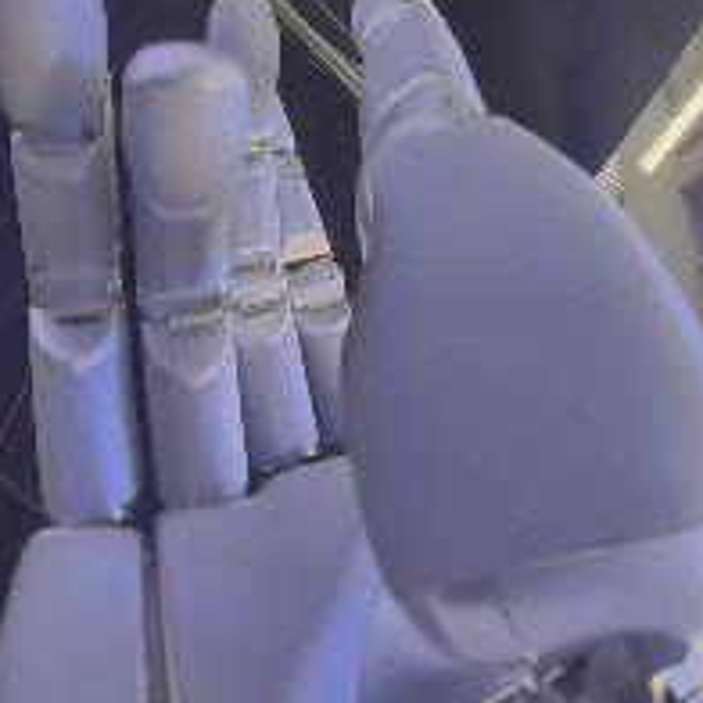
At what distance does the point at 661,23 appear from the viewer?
3.334 ft

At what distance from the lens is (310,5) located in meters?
0.851

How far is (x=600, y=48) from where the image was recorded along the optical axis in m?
1.068

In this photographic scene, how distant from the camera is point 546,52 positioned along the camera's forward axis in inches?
42.04

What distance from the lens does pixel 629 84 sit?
1.143 metres

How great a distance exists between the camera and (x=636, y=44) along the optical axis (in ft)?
3.476

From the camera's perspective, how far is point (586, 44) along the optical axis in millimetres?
1060
